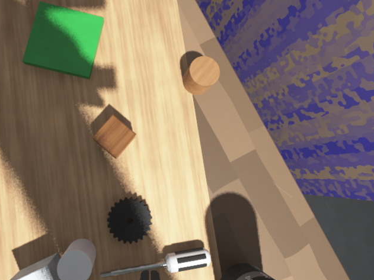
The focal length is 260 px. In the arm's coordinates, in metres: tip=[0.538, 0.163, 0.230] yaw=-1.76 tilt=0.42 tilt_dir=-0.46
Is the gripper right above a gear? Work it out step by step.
Gear: pixel (129, 227)
Where the gripper would land: (129, 213)
Gap right in the image ≈ 0.000 m
Gap up in the image ≈ -0.014 m
Image right, in the arm's axes = (cos(yaw), sin(yaw)) = (cos(-1.76), sin(-1.76)) = (-0.188, -0.982)
Image up, in the arm's axes = (-sin(yaw), cos(yaw)) = (0.982, -0.188)
Move = gap right · image right + gap up · image up = 0.000 · (-0.188, -0.982) + (-0.014) · (0.982, -0.188) = (-0.014, 0.003) m
Target = tip + move = (0.538, 0.163) + (-0.014, 0.003) = (0.524, 0.166) m
Distance to move = √((-0.014)² + 0.003²) = 0.014 m
Lined up (within 0.02 m)? 0.014 < 0.02, so yes
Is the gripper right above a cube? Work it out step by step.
Cube: pixel (114, 136)
Where the gripper would land: (129, 213)
Gap right in the image ≈ -0.017 m
Gap up in the image ≈ 0.073 m
Image right, in the arm's axes = (cos(yaw), sin(yaw)) = (cos(-1.76), sin(-1.76)) = (-0.188, -0.982)
Image up, in the arm's axes = (-sin(yaw), cos(yaw)) = (0.982, -0.188)
Move = gap right · image right + gap up · image up = -0.017 · (-0.188, -0.982) + 0.073 · (0.982, -0.188) = (0.075, 0.003) m
Target = tip + move = (0.538, 0.163) + (0.075, 0.003) = (0.613, 0.166) m
Distance to move = √(0.075² + 0.003²) = 0.075 m
Lined up (within 0.02 m)? 0.075 ≥ 0.02, so no
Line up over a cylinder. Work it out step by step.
Cylinder: pixel (77, 262)
Where the gripper would land: (129, 213)
Gap right in the image ≈ -0.045 m
Gap up in the image ≈ -0.037 m
Image right, in the arm's axes = (cos(yaw), sin(yaw)) = (cos(-1.76), sin(-1.76)) = (-0.188, -0.982)
Image up, in the arm's axes = (-sin(yaw), cos(yaw)) = (0.982, -0.188)
Move = gap right · image right + gap up · image up = -0.045 · (-0.188, -0.982) + (-0.037) · (0.982, -0.188) = (-0.028, 0.051) m
Target = tip + move = (0.538, 0.163) + (-0.028, 0.051) = (0.510, 0.214) m
Distance to move = √((-0.028)² + 0.051²) = 0.058 m
Lined up to begin with (within 0.02 m)? 0.058 ≥ 0.02, so no
